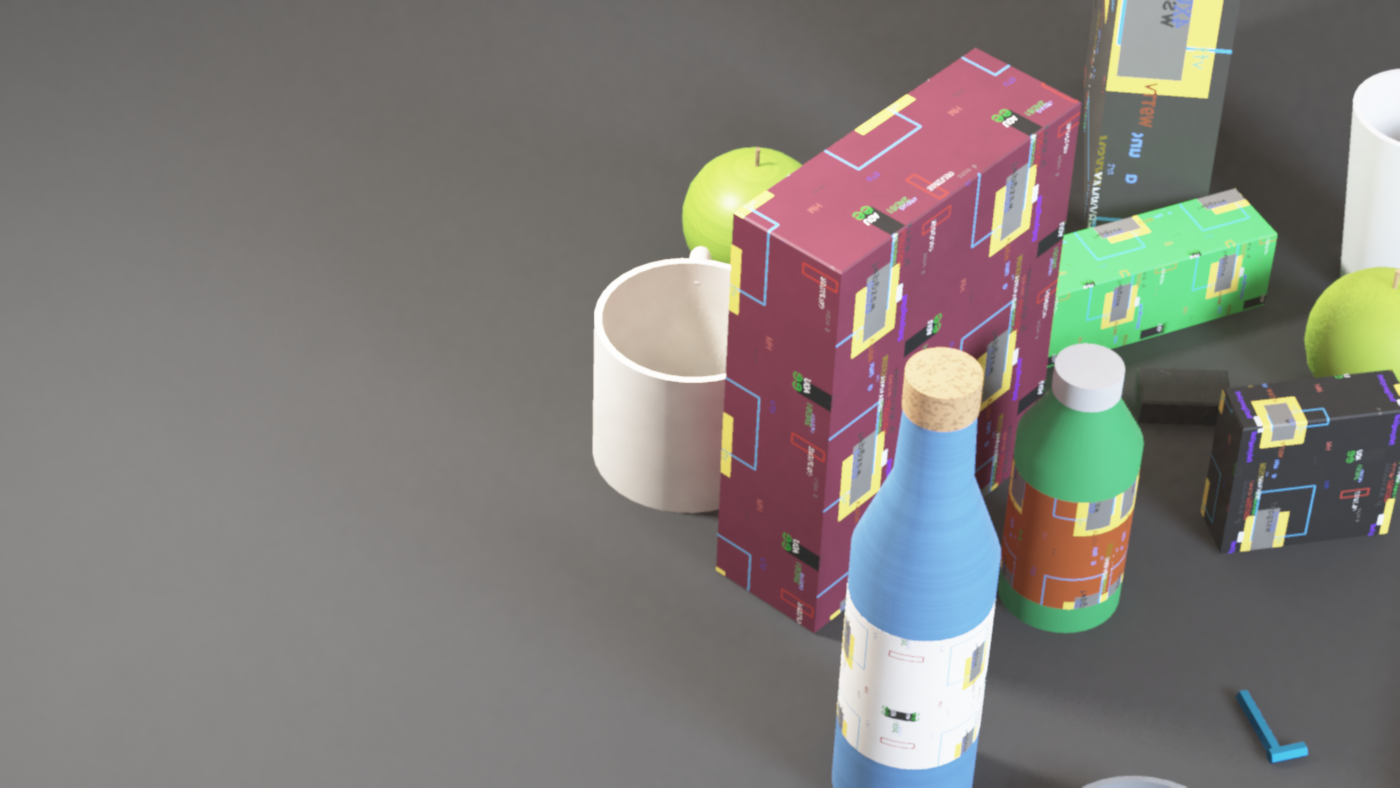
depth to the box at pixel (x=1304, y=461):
5.0 ft.
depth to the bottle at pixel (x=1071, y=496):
4.8 ft.
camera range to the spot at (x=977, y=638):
4.5 ft.
